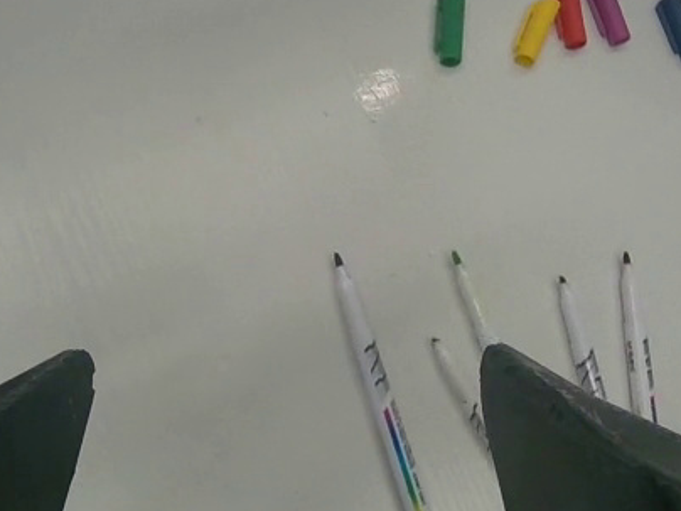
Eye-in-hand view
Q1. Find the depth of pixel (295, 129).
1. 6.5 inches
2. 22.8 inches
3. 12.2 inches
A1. 3

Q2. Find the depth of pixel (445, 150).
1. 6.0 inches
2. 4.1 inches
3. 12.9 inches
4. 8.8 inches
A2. 3

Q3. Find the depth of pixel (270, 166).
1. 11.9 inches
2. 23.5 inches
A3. 1

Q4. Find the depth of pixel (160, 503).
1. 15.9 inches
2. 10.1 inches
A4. 2

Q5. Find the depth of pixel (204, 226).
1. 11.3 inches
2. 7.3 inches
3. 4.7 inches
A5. 1

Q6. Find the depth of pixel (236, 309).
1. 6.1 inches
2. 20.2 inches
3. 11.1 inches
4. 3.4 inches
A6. 3

